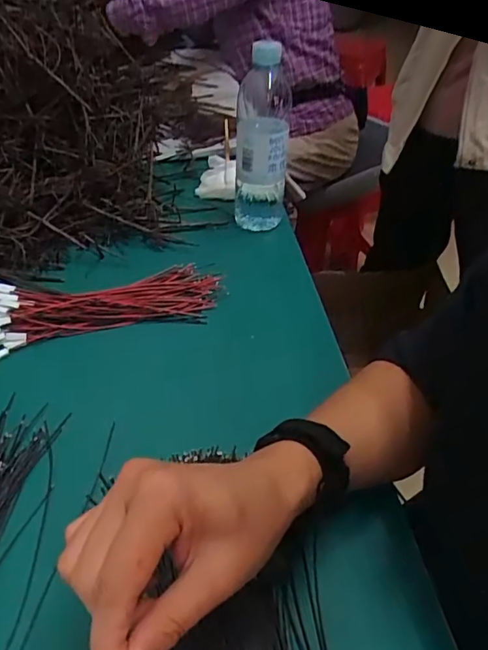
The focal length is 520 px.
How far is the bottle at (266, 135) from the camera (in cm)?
64.9
